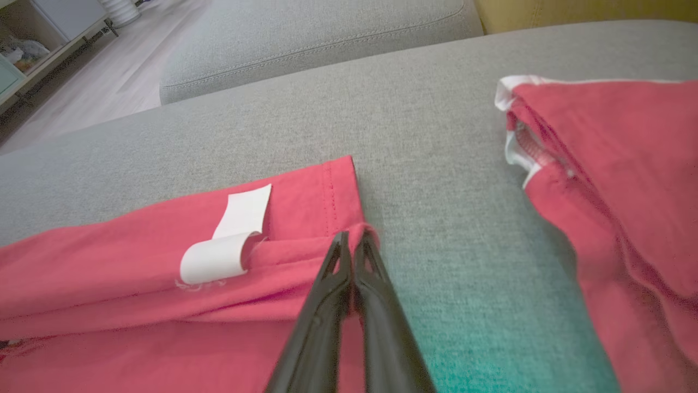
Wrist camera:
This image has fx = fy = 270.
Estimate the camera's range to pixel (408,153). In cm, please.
15.7 centimeters

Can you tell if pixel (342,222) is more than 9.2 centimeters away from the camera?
yes

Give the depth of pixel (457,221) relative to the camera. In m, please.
0.127 meters

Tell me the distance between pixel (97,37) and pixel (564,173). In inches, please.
145.3 inches

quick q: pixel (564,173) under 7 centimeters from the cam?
no

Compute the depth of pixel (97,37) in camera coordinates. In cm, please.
234.7 centimeters

